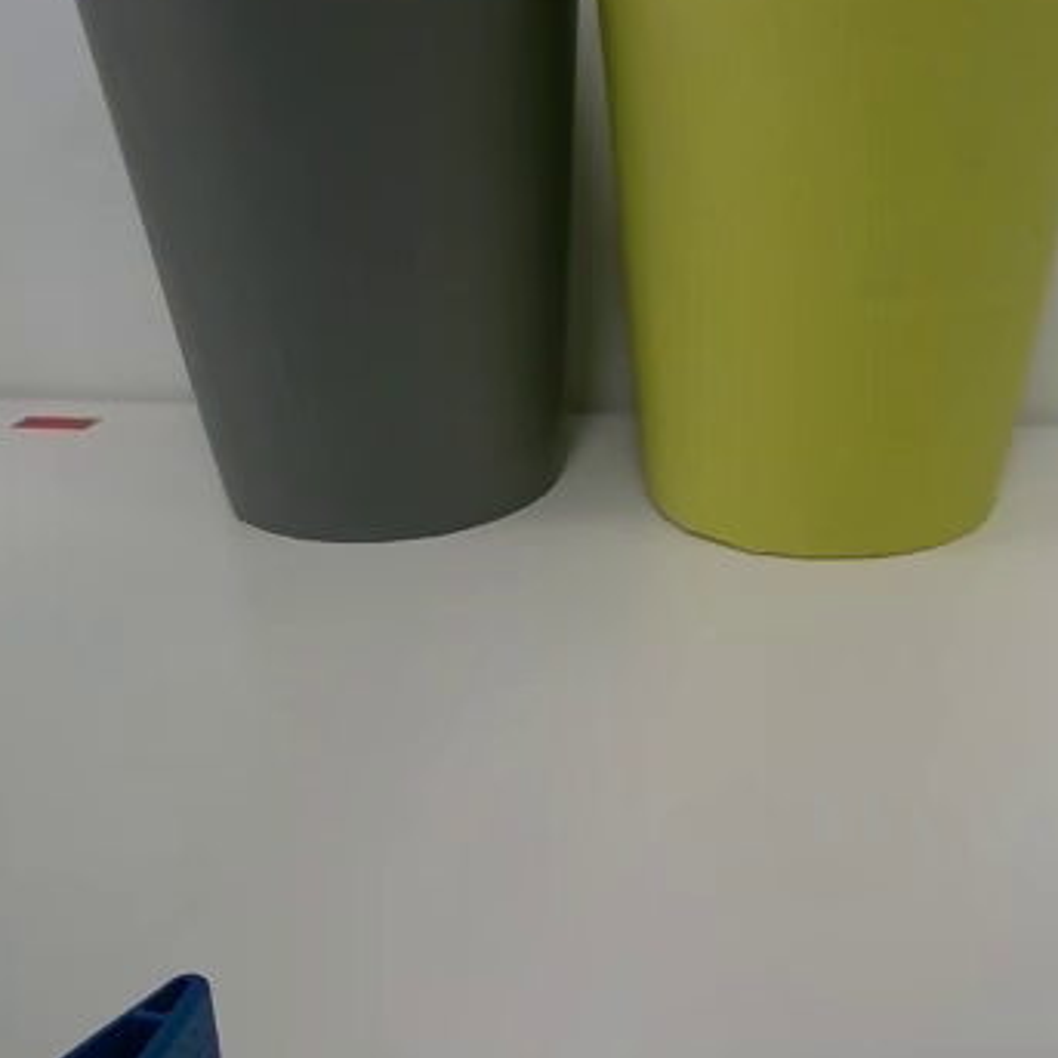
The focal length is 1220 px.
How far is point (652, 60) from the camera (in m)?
0.418
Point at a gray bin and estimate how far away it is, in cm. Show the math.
Position in the image: (356, 208)
Opposite edges: (146, 229), (566, 229)
Size in the image = 566 - 146 = 420 px
True size ≈ 16.5 cm
Depth = focal length * true size / size in the image = 1220 * 16.5 / 420 = 47.9 cm
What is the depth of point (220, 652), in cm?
43.1
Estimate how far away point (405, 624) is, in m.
0.448
